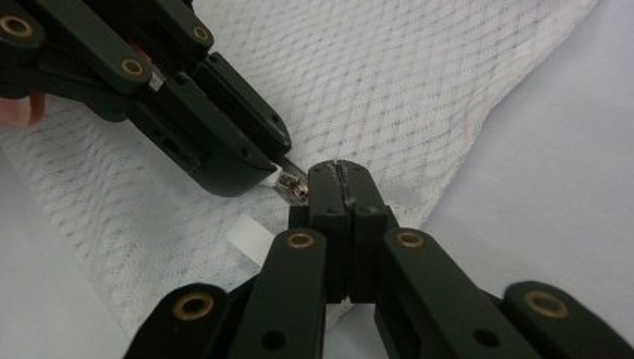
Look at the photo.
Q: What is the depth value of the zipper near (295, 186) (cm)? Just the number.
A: 12.1
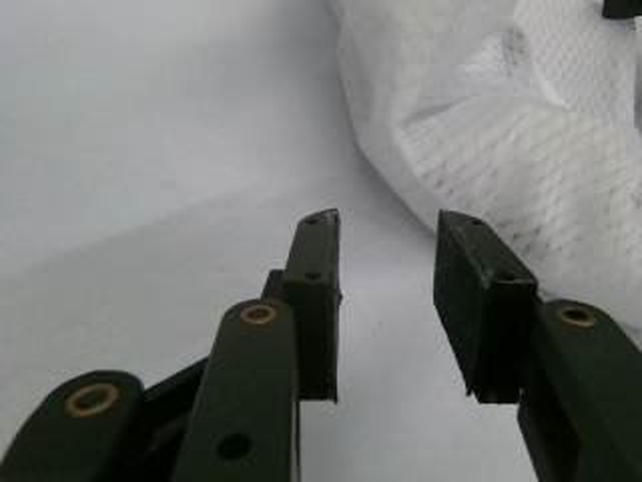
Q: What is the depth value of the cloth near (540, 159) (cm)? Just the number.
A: 15.7
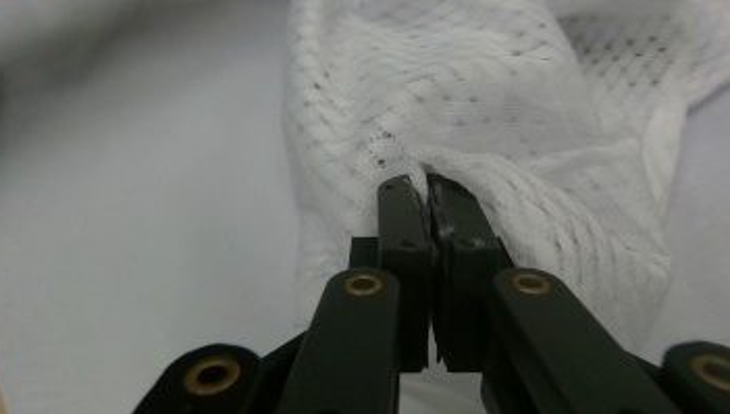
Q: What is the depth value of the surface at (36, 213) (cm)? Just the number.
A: 21.7
